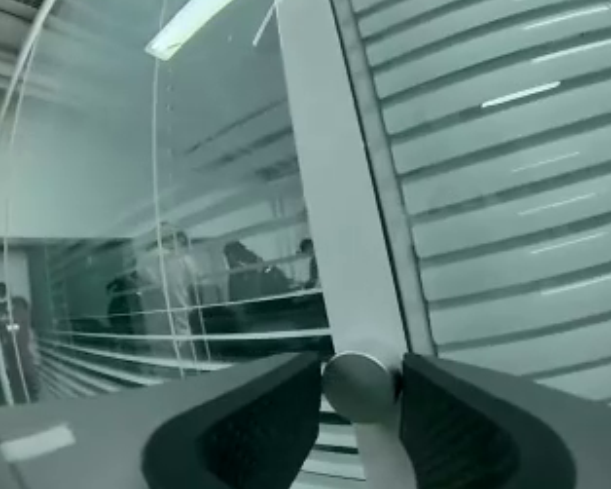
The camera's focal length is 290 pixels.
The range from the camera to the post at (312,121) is 5.3 in.
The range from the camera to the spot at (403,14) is 5.3 in.
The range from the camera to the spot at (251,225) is 7.8 in.
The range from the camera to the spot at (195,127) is 9.1 in.
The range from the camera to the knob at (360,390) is 4.2 in.
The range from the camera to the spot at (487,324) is 4.8 in.
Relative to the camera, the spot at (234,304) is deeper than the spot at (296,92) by 2.9 in.
